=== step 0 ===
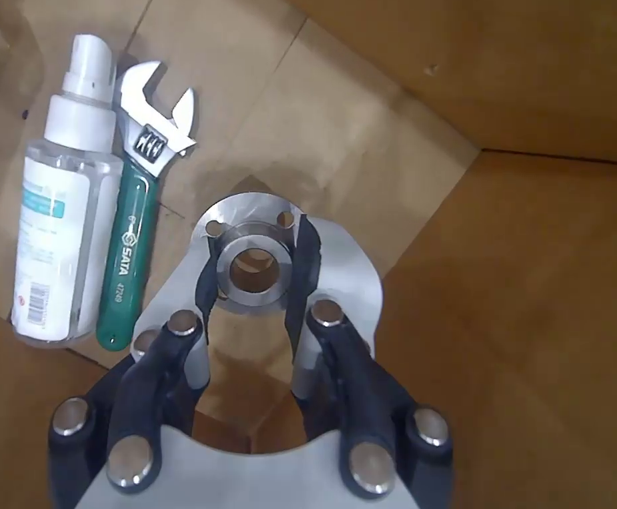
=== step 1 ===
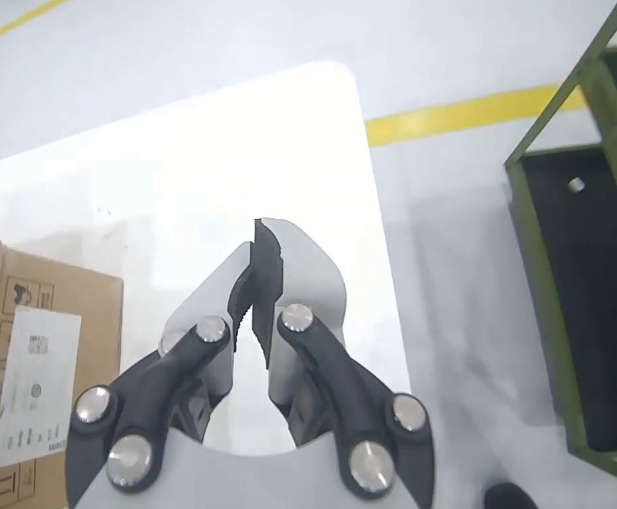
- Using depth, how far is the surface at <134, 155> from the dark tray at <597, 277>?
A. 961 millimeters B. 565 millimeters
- A
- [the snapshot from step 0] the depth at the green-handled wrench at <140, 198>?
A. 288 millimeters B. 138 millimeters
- B
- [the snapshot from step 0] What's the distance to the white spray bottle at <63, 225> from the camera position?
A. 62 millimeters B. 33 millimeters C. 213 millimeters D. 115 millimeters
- D
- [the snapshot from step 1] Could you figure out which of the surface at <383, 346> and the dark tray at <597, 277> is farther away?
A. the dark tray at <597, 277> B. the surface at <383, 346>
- A
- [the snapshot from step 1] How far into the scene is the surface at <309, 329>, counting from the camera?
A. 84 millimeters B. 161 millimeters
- A
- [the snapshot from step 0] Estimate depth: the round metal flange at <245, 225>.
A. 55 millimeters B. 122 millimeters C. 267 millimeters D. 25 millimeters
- B
